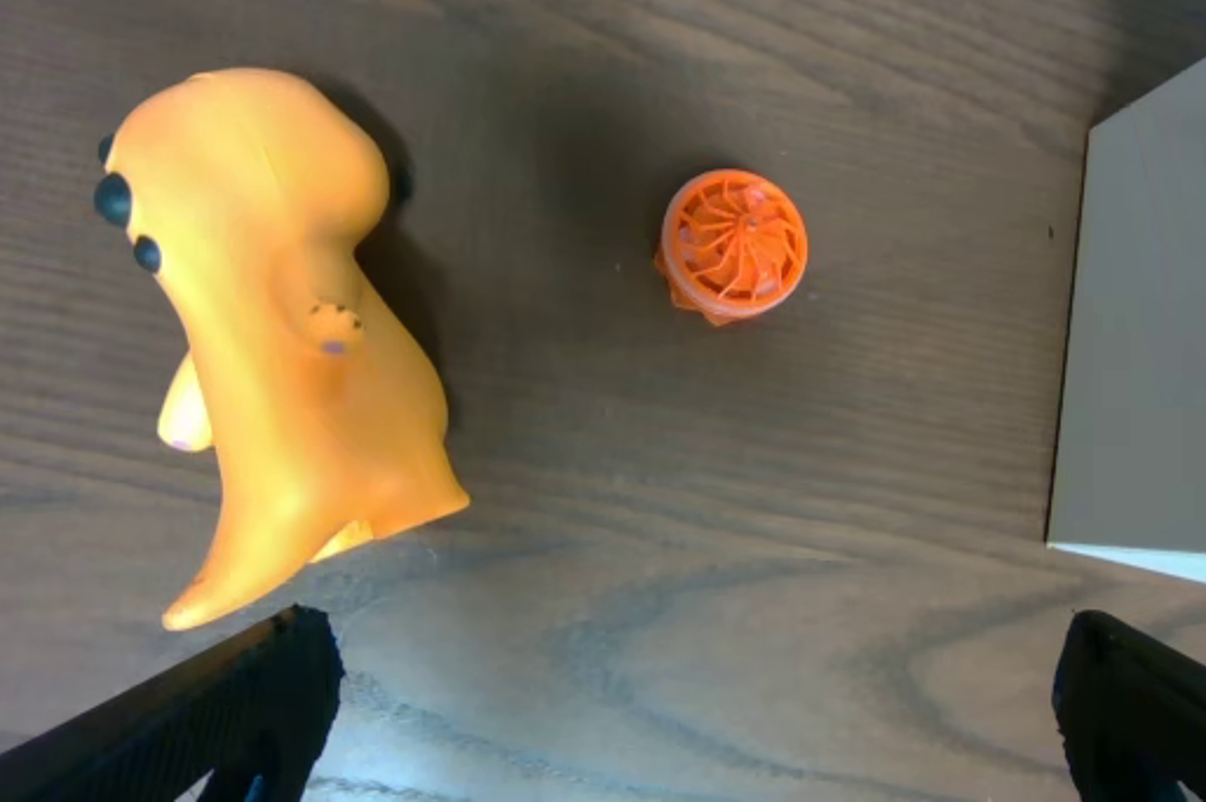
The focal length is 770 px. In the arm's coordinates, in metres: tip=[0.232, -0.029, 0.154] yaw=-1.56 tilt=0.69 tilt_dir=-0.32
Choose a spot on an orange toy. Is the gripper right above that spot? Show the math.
Orange toy: at (245, 184)
Spot straight below the gripper: (552, 572)
Error right in the picture ~ -0.088 m
Error up in the picture ~ 0.100 m
Picture right, in the arm's axes = (cos(yaw), sin(yaw)) = (cos(-1.56), sin(-1.56)) = (0.011, -1.000)
Picture up, in the arm's axes = (-sin(yaw), cos(yaw)) = (1.000, 0.011)
Move = error right * picture right + error up * picture up = -0.088 * (0.011, -1.000) + 0.100 * (1.000, 0.011) = (0.099, 0.089) m
Target = tip + move = (0.232, -0.029) + (0.099, 0.089) = (0.331, 0.060) m
Length of the move = sqrt(0.099**2 + 0.089**2) = 0.133 m
Lined up (within 0.02 m)? 0.133 >= 0.02, so no
